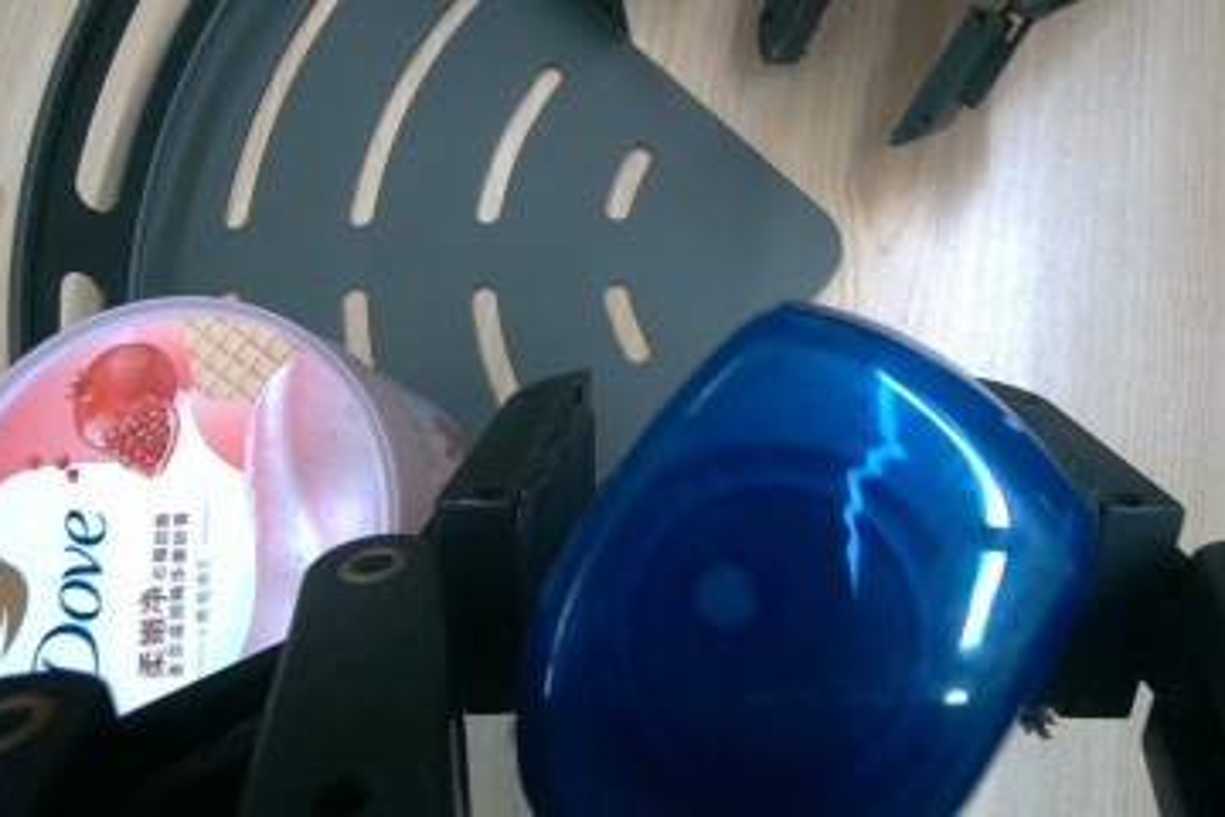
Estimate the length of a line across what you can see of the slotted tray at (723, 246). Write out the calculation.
Actual size: about 21.9 cm
Edge pixels: (39, 126), (824, 281)
Size in the image = sqrt((824 - 39)^2 + (281 - 126)^2) = 800 px
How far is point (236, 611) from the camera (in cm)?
14.1
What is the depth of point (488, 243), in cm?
22.8
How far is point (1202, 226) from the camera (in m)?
0.23
